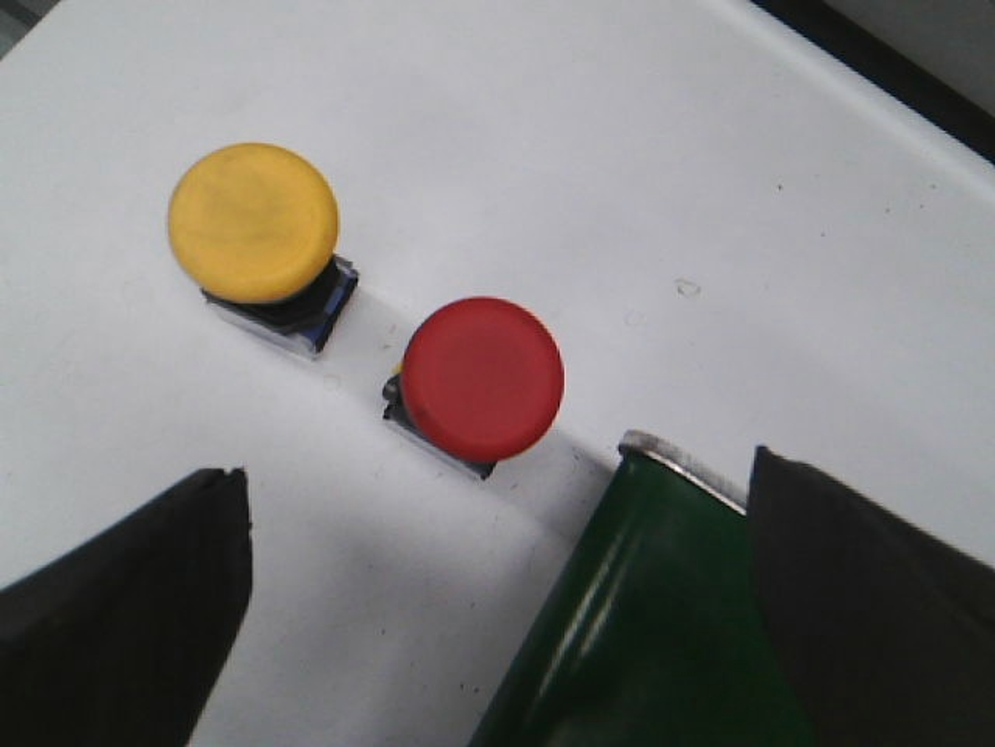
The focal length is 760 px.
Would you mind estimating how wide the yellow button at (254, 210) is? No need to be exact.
About 4 centimeters
